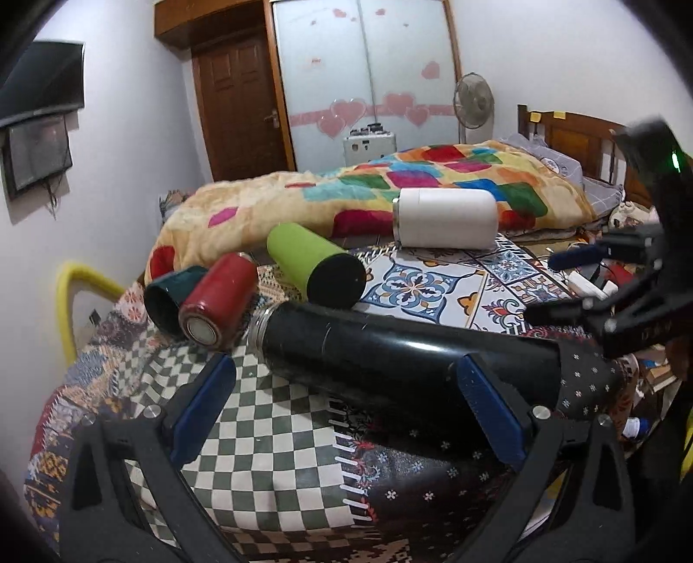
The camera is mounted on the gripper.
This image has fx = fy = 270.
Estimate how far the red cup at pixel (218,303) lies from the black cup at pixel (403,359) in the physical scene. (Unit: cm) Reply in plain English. The distance is about 18.2 centimeters.
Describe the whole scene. Several cylindrical containers in black, red, green, white and dark teal lie on a surface covered with patterned cloths, with dark gripper fingers in the foreground and another dark robotic gripper at the right. Behind them is a bed with a colourful quilt, along with a standing fan, a wooden door and pale sliding doors decorated with pink hearts. Two dark screens are mounted on the left wall.
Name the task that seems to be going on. Apparently picking up or sorting cylindrical containers
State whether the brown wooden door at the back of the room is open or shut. The brown wooden door is shut.
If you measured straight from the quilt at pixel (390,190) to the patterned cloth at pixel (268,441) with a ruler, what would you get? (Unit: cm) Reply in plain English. Just about 68.0 centimeters.
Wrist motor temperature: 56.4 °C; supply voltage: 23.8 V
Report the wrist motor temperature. 56.4 °C
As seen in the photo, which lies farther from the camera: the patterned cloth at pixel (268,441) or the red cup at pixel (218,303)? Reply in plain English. That's the red cup.
